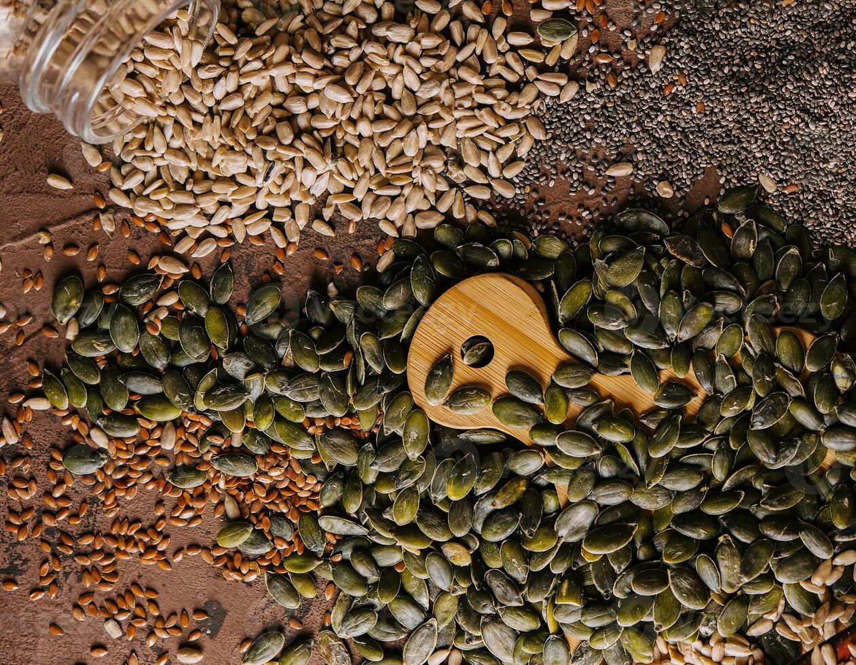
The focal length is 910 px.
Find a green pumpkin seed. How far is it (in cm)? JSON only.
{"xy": [439, 380], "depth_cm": 22.2}
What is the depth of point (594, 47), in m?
0.230
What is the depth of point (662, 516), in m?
0.223
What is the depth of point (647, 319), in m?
0.225
